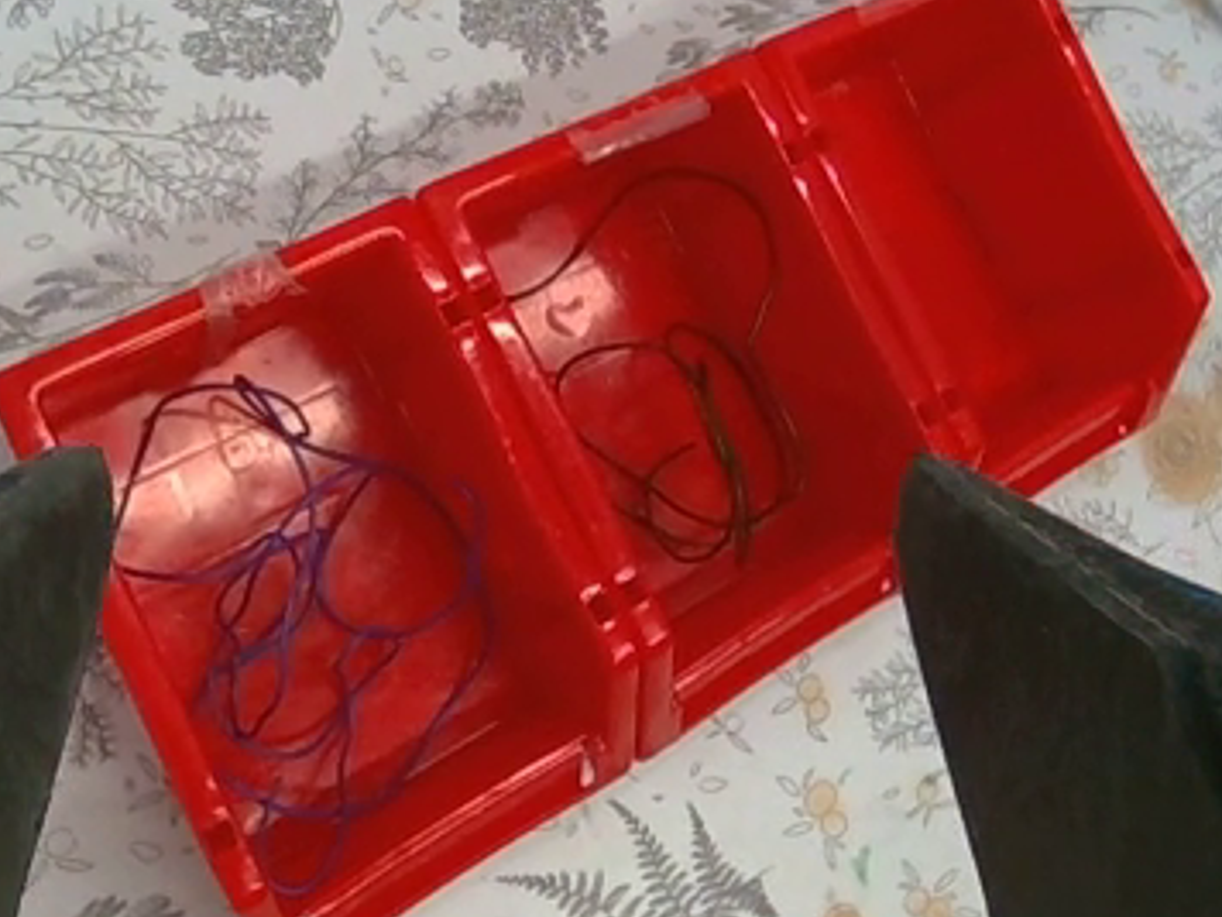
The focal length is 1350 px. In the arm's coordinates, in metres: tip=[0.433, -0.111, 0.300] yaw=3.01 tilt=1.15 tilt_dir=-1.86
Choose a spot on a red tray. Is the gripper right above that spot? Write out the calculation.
Red tray: at (1048, 159)
Spot straight below the gripper: (200, 593)
Gap right in the image ≈ 0.277 m
Gap up in the image ≈ 0.155 m
Image right, in the arm's axes = (cos(yaw), sin(yaw)) = (cos(3.01), sin(3.01)) = (-0.991, 0.131)
Image up, in the arm's axes = (-sin(yaw), cos(yaw)) = (-0.131, -0.991)
Move = gap right · image right + gap up · image up = 0.277 · (-0.991, 0.131) + 0.155 · (-0.131, -0.991) = (-0.295, -0.117) m
Target = tip + move = (0.433, -0.111) + (-0.295, -0.117) = (0.138, -0.228) m
Length of the move = √((-0.295)² + (-0.117)²) = 0.317 m
Lined up (within 0.02 m)? 0.317 ≥ 0.02, so no
